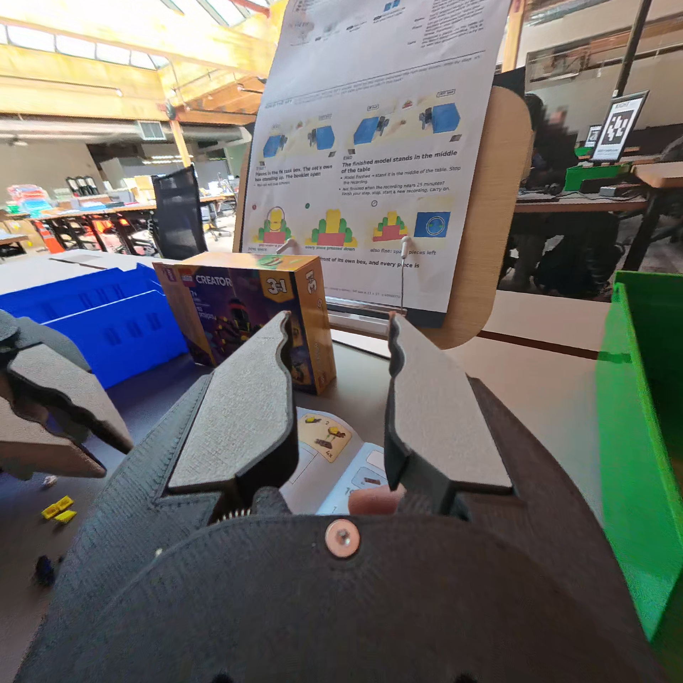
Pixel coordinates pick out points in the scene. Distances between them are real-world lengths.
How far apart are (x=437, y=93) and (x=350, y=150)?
0.09 m

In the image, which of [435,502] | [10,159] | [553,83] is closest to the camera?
[435,502]

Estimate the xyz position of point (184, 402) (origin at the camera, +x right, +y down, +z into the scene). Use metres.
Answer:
(-0.045, 0.017, 0.082)

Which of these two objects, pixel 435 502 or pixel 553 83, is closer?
pixel 435 502

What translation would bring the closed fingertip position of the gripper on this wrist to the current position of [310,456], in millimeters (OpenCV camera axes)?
(-24, 104, 72)

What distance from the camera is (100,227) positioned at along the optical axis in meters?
4.50

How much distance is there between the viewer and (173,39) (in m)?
4.57

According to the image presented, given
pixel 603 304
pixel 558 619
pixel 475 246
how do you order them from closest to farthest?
1. pixel 558 619
2. pixel 475 246
3. pixel 603 304

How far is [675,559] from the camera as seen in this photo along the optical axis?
8.9cm

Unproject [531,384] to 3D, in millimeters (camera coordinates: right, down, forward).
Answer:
(198, 44, 297)

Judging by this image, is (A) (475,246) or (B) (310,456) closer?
(B) (310,456)

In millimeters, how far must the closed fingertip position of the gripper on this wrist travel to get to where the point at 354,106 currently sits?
290

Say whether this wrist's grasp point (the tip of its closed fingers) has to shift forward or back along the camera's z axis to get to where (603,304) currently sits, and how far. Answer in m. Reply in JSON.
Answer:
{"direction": "forward", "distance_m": 0.272}

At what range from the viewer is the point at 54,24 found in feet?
11.71

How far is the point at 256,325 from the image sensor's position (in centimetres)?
29.4

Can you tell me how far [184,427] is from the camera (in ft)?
0.24

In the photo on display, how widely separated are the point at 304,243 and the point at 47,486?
13.21 inches

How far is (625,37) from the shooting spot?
158.70 inches

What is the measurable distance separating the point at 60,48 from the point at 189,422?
26.949 ft

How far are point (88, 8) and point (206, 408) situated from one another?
659.8cm

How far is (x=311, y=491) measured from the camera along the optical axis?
210 mm

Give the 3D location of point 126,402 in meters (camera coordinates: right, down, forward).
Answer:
(-0.251, 0.071, 0.335)

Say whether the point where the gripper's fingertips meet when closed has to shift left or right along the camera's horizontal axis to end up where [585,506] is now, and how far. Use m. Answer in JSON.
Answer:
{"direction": "right", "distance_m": 0.050}

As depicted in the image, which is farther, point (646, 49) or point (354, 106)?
point (646, 49)

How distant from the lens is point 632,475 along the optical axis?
0.457 feet

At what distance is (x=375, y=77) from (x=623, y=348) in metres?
0.34

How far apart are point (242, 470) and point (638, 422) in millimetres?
183
